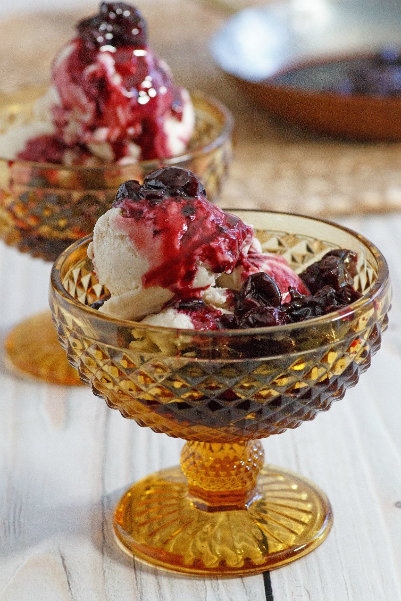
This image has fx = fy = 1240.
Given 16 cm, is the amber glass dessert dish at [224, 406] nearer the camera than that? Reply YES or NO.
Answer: NO.
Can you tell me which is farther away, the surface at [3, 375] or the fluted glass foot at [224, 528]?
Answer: The surface at [3, 375].
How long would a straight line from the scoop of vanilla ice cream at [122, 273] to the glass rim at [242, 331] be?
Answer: ~5.5 cm.
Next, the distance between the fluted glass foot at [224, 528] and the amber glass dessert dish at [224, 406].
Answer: ~6.2 cm.
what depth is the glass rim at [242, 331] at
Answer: ~37.8 cm.
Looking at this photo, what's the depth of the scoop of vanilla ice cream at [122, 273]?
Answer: ~41.2 cm.
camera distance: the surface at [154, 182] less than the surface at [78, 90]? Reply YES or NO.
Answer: YES.
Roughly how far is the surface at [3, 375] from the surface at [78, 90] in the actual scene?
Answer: ~13.4 cm.
